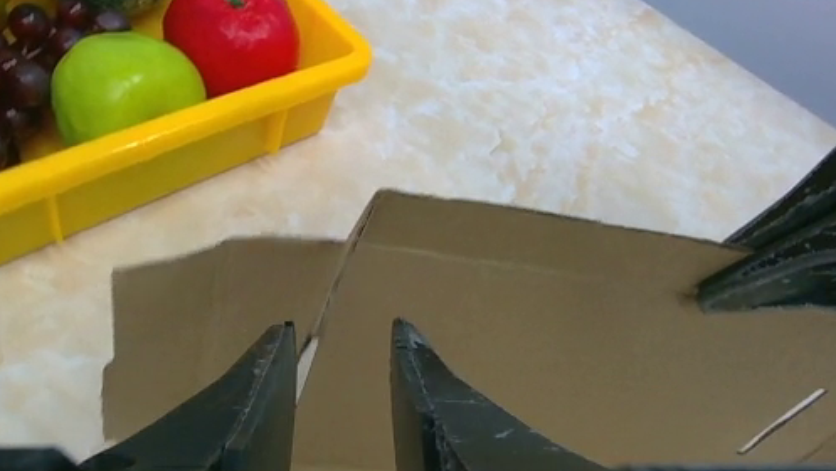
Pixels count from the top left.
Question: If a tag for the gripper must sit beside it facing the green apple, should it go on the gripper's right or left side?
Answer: Left.

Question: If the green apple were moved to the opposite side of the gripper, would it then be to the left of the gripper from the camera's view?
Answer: No.

